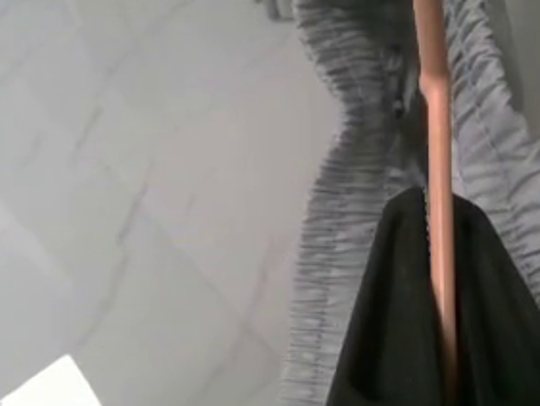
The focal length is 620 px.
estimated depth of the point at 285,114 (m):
1.76
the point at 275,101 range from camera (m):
1.80
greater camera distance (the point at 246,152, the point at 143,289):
point at 246,152
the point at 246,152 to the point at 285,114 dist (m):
0.17
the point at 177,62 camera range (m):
2.00
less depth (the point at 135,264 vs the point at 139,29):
point at 135,264
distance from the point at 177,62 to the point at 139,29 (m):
0.25
